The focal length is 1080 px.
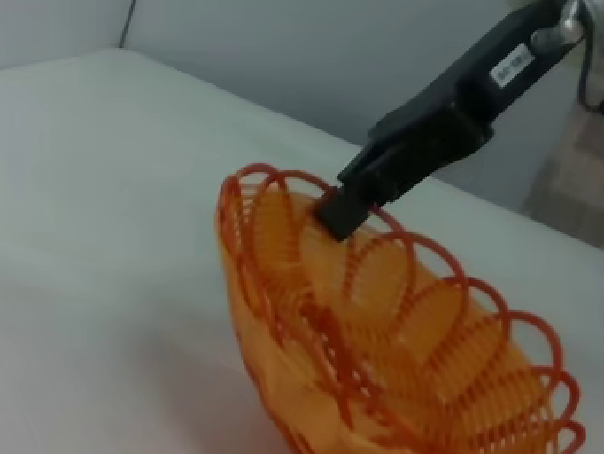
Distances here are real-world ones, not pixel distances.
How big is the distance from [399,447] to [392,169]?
0.13m

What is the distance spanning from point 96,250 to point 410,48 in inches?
16.41

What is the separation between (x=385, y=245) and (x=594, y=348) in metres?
0.22

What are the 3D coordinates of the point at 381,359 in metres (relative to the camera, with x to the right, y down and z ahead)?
(0.033, 0.055, 0.452)

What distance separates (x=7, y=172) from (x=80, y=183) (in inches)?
1.66

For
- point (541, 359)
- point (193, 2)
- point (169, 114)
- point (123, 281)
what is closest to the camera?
point (123, 281)

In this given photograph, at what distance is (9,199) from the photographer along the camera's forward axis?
54.1 cm

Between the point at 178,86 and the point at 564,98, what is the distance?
31.2cm

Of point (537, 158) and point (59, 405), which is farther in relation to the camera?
point (537, 158)

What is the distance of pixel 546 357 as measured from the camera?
0.60 m

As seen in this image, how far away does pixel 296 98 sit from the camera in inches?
35.12

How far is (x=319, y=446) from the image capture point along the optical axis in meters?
0.37

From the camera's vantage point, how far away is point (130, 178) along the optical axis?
62.7 cm

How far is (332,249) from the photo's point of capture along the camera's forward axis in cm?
46.4

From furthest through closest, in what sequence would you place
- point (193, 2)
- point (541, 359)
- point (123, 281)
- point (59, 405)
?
1. point (193, 2)
2. point (541, 359)
3. point (123, 281)
4. point (59, 405)

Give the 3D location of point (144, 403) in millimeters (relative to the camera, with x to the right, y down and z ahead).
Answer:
(-61, 68, 414)

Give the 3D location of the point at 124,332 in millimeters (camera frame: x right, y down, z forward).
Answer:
(-76, 45, 459)

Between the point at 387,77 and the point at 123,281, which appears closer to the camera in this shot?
the point at 123,281

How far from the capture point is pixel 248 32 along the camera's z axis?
88.0 cm

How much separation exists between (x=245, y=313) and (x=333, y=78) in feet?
1.71

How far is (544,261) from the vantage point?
760 millimetres

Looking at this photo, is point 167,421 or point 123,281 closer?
point 167,421

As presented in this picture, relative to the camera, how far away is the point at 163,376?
437 mm
